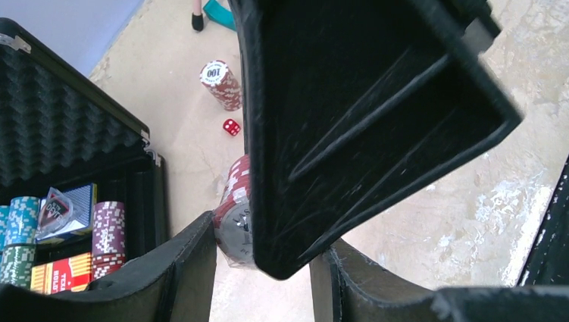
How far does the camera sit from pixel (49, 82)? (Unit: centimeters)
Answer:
About 32.1 cm
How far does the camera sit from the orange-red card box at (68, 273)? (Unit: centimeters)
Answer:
About 40.7 cm
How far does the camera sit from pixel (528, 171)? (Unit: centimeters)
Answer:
About 35.0 cm
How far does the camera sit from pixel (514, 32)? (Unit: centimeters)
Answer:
About 41.1 cm
